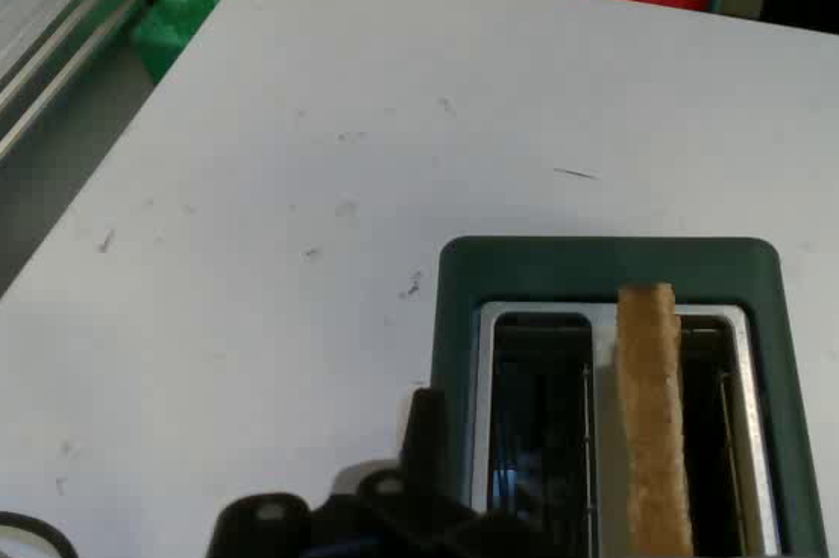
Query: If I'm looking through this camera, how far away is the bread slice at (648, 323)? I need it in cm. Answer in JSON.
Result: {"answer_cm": 27.3}
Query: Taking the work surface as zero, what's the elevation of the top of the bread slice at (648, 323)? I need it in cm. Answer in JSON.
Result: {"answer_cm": 21.0}
